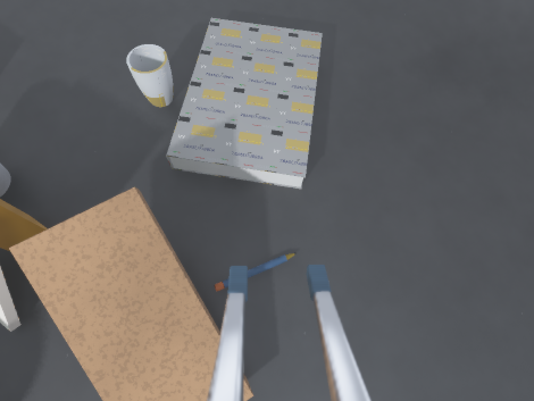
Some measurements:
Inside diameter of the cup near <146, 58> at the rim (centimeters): 4.2 cm
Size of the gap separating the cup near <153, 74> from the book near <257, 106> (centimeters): 2.2 cm
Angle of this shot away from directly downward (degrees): 25°
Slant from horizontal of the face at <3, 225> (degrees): 90°
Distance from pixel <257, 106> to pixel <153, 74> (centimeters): 12.7 cm
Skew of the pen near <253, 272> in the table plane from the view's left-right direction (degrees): 24°
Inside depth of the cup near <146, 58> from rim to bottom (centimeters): 6.1 cm
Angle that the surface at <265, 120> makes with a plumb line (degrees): 90°
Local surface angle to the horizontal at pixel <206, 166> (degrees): 90°
